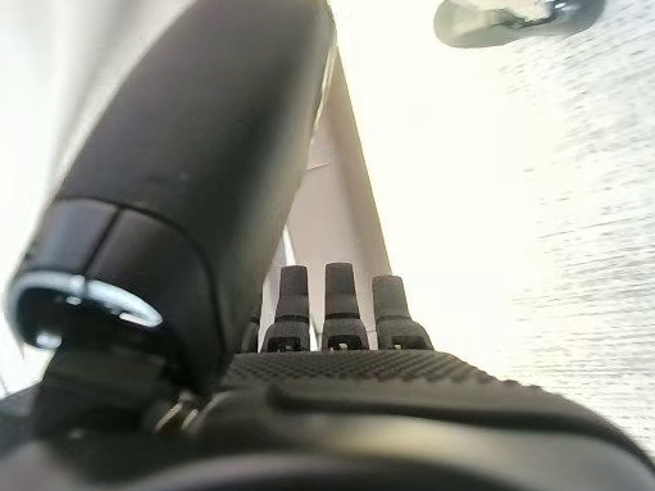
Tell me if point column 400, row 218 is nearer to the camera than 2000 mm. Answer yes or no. Yes
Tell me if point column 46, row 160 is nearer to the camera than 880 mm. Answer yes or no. Yes
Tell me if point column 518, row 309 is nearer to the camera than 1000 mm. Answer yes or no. Yes
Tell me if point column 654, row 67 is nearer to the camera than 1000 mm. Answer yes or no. Yes
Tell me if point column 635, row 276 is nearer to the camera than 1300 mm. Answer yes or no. Yes
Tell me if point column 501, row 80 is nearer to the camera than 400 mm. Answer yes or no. No
